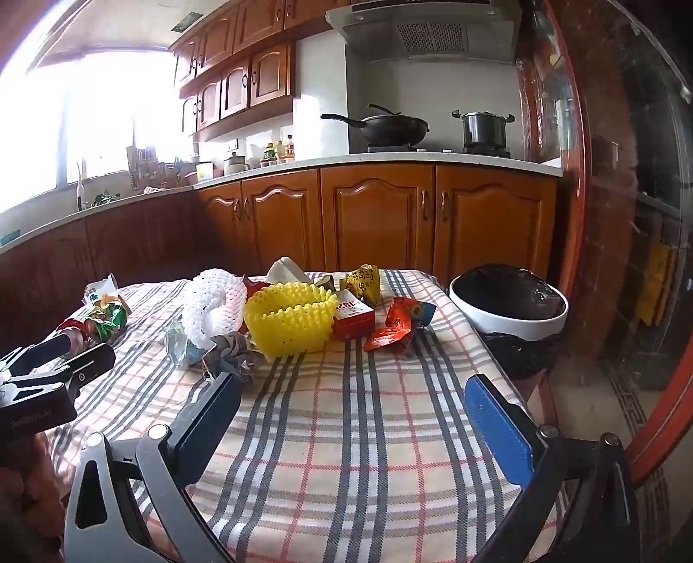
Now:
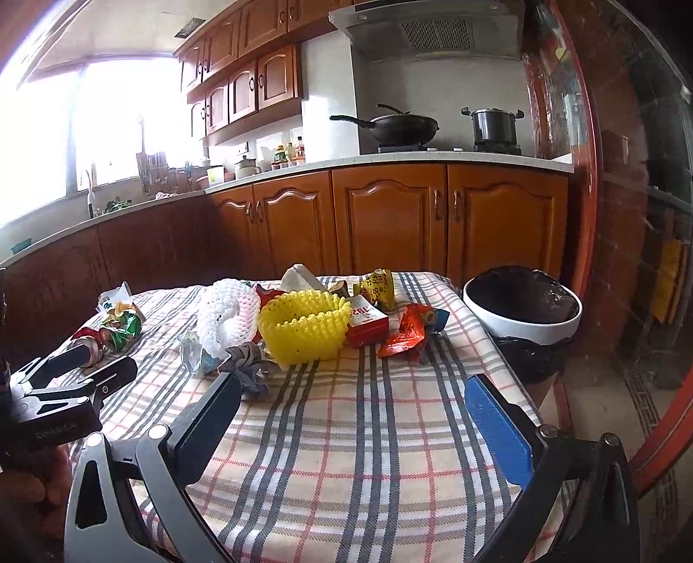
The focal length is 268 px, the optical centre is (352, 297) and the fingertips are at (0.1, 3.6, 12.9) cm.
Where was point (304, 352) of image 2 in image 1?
[290, 344]
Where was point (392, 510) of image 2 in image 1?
[381, 503]
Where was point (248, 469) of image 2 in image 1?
[233, 461]
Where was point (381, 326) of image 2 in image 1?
[368, 319]
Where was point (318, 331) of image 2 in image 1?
[304, 322]
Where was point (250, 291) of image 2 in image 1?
[237, 281]
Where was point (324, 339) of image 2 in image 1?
[310, 331]
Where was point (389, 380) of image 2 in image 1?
[375, 373]
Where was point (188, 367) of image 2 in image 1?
[173, 359]
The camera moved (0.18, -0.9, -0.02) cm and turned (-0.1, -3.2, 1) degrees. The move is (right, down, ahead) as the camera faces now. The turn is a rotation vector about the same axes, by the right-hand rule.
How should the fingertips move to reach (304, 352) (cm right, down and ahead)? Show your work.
In image 1: (290, 344)
Lens distortion: small
Without the rotation = (290, 344) rotated by (0.1, 3.2, -1) degrees = (306, 344)
Shift in y = 344 − 352 = -8 px, too small to triangulate
Depth by eye ≈ 28.5 cm
Right of the camera ≈ -5.2 cm
Down from the camera ≈ 6.1 cm
From the fingertips = (right, down, depth) − fingertips = (-5.2, 6.1, 28.5) − (0.1, 3.6, 12.9) = (-5.3, 2.5, 15.6) cm
Between the fingers? no
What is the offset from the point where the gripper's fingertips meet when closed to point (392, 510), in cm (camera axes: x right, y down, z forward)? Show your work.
In image 1: (381, 503)
Lens distortion: too large to triangulate
Depth by eye ≈ 13.5 cm
Right of the camera ≈ 2.7 cm
Down from the camera ≈ 14.3 cm
From the fingertips = (right, down, depth) − fingertips = (2.7, 14.3, 13.5) − (0.1, 3.6, 12.9) = (2.6, 10.7, 0.6) cm
Between the fingers? no
